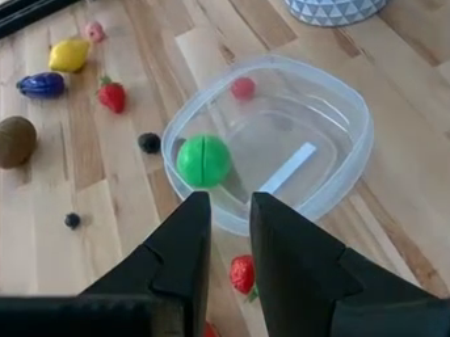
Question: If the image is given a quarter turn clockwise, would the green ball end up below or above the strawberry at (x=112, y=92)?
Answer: Below

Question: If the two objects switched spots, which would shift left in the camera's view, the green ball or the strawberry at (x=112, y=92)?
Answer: The green ball

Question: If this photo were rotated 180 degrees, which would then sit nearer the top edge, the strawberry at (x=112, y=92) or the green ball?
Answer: The green ball

